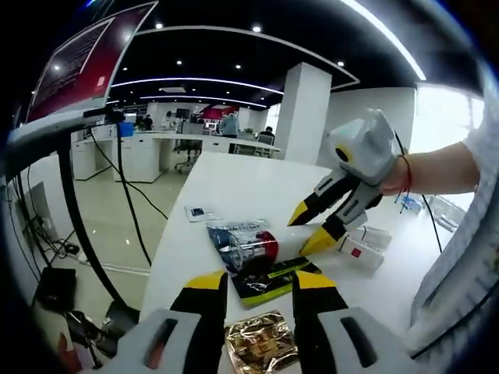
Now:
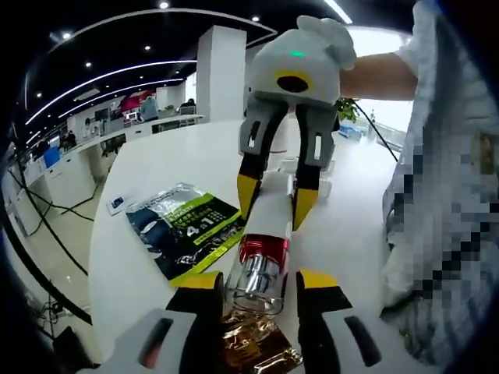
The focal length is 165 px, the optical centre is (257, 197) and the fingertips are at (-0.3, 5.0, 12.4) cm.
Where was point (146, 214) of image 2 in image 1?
[226, 235]
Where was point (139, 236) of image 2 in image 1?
[219, 252]
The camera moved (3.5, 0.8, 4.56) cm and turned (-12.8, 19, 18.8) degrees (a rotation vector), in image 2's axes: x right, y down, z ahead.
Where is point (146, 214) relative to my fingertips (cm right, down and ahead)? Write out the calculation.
In image 1: (226, 235)
Lens distortion: too large to triangulate
Depth by eye ≈ 18.1 cm
Right of the camera ≈ -14.6 cm
Down from the camera ≈ 2.3 cm
Offset = (right, down, depth) − fingertips = (-14.6, 2.3, 18.1) − (-0.3, 5.0, 12.4) = (-14.3, -2.7, 5.7) cm
If I closed now, would that point be between the fingertips? no
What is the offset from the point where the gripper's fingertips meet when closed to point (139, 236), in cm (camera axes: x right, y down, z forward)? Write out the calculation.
In image 1: (219, 252)
Lens distortion: too large to triangulate
Depth by eye ≈ 14.8 cm
Right of the camera ≈ -13.2 cm
Down from the camera ≈ 4.4 cm
Offset = (right, down, depth) − fingertips = (-13.2, 4.4, 14.8) − (-0.3, 5.0, 12.4) = (-12.9, -0.6, 2.4) cm
If I closed now, would that point be between the fingertips? no
